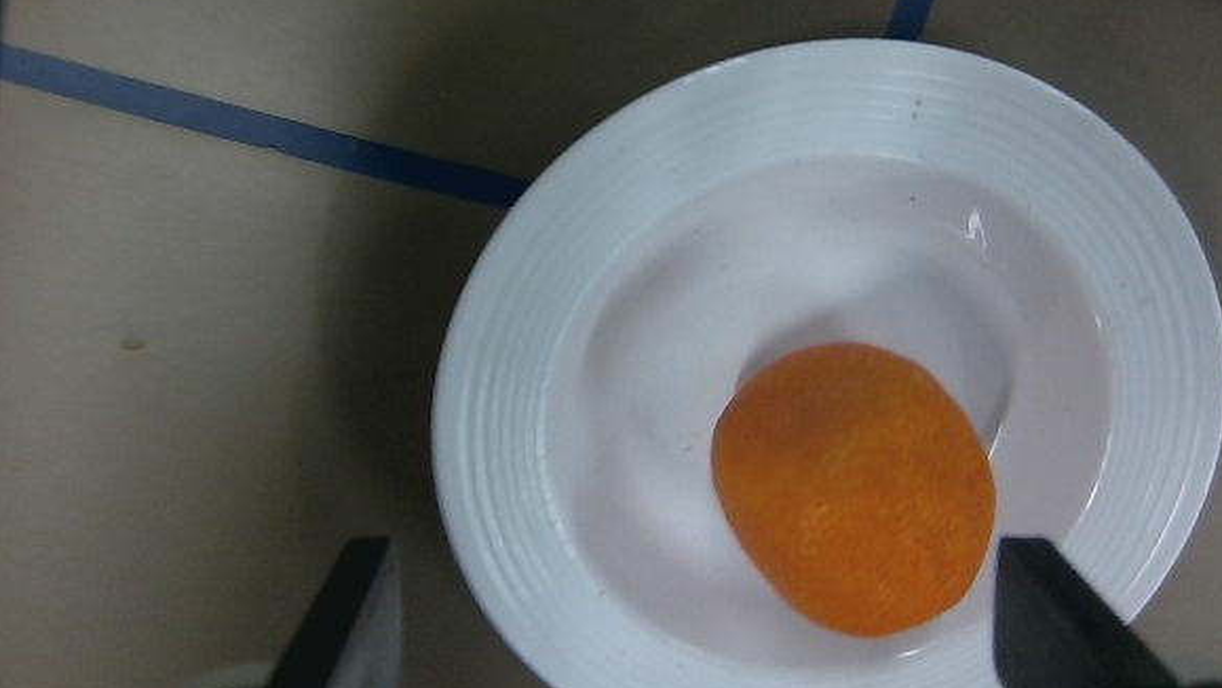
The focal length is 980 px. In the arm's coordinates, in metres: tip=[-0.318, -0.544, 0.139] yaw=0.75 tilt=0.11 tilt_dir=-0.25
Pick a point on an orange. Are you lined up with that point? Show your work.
Orange: at (851, 471)
Going straight down, the gripper lands at: (632, 330)
Gap right in the picture ≈ 0.049 m
Gap up in the picture ≈ -0.021 m
Picture right, in the arm's axes = (cos(yaw), sin(yaw)) = (cos(0.75), sin(0.75)) = (0.732, 0.682)
Picture up, in the arm's axes = (-sin(yaw), cos(yaw)) = (-0.682, 0.732)
Move = gap right × picture right + gap up × picture up = 0.049 × (0.732, 0.682) + (-0.021) × (-0.682, 0.732) = (0.050, 0.018) m
Target = tip + move = (-0.318, -0.544) + (0.050, 0.018) = (-0.268, -0.526) m
Distance to move = √(0.050² + 0.018²) = 0.053 m
Lined up (within 0.02 m)? 0.053 ≥ 0.02, so no
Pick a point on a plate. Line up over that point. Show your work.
Plate: at (912, 199)
Going straight down, the gripper lands at: (632, 330)
Gap right in the picture ≈ 0.077 m
Gap up in the picture ≈ 0.036 m
Picture right, in the arm's axes = (cos(yaw), sin(yaw)) = (cos(0.75), sin(0.75)) = (0.732, 0.682)
Picture up, in the arm's axes = (-sin(yaw), cos(yaw)) = (-0.682, 0.732)
Move = gap right × picture right + gap up × picture up = 0.077 × (0.732, 0.682) + 0.036 × (-0.682, 0.732) = (0.032, 0.079) m
Target = tip + move = (-0.318, -0.544) + (0.032, 0.079) = (-0.286, -0.465) m
Distance to move = √(0.032² + 0.079²) = 0.085 m
Already lined up (within 0.02 m)? 0.085 ≥ 0.02, so no
